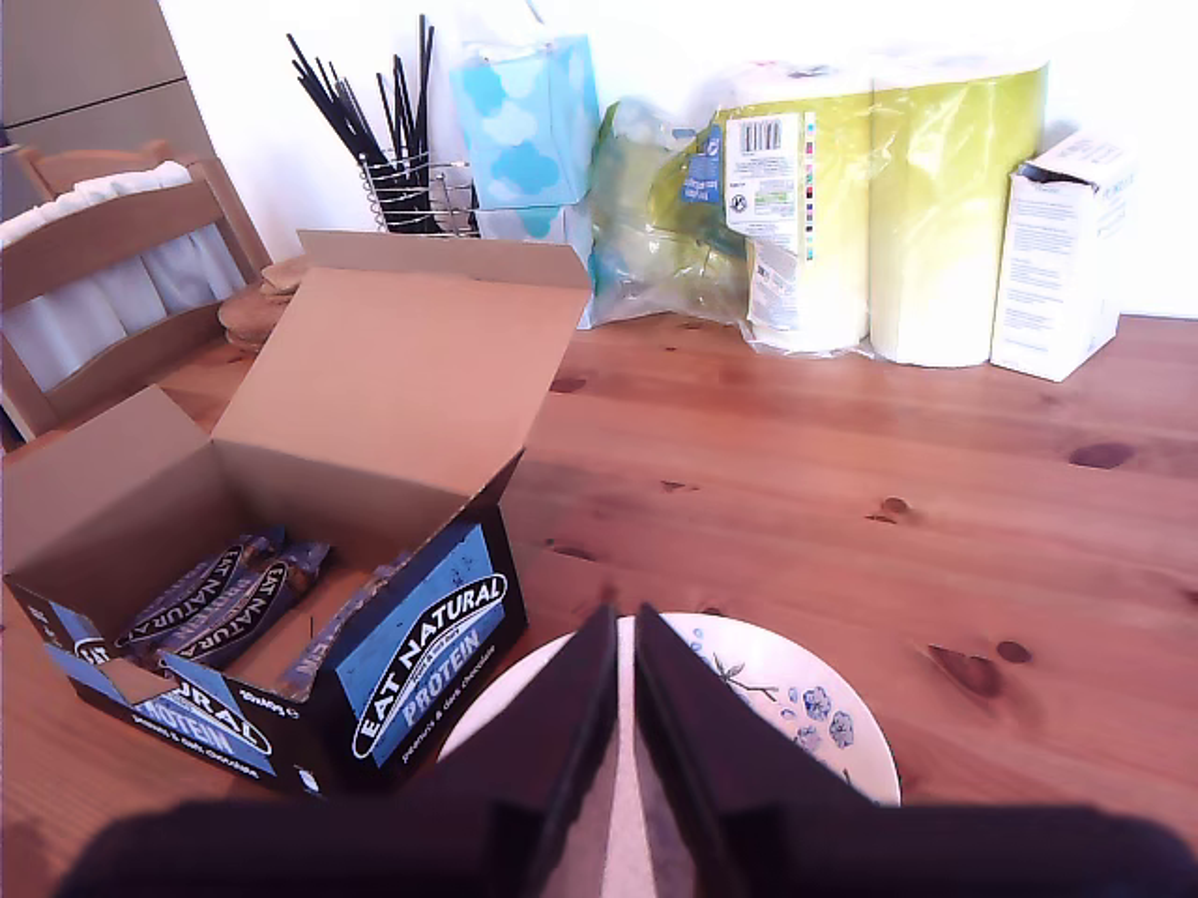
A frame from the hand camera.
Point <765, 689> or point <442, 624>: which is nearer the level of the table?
Of point <765, 689> and point <442, 624>, point <765, 689> is lower.

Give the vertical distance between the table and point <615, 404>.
Relative to the table, the height of point <615, 404> is 0.0 cm.

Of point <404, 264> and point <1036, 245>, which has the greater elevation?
The one that's higher is point <404, 264>.

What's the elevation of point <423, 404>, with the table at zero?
Measured up from the table, point <423, 404> is at 10.7 cm.

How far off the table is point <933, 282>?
Relative to the table, the height of point <933, 282> is 6.9 cm.

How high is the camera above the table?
The camera is 33.6 cm above the table.

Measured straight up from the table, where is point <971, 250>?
Point <971, 250> is 9.3 cm above the table.

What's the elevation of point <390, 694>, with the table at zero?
Point <390, 694> is 5.4 cm above the table.

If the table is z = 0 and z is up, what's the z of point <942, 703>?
Measured up from the table, point <942, 703> is at 0.0 cm.

